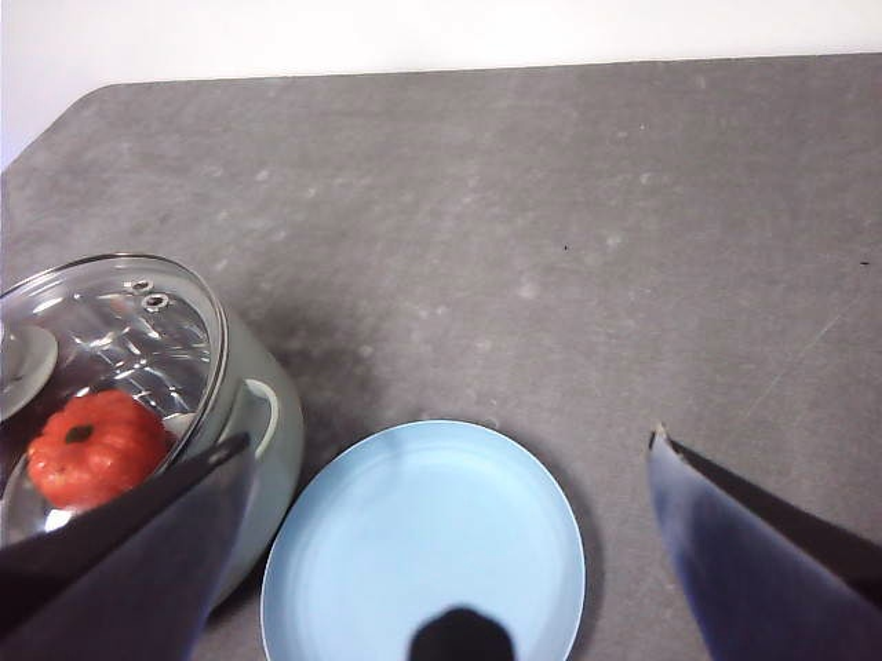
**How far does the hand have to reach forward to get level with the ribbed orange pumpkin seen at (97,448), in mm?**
~214 mm

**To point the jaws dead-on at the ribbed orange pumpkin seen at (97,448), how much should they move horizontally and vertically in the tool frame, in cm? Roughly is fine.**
22 cm to the left, 13 cm down

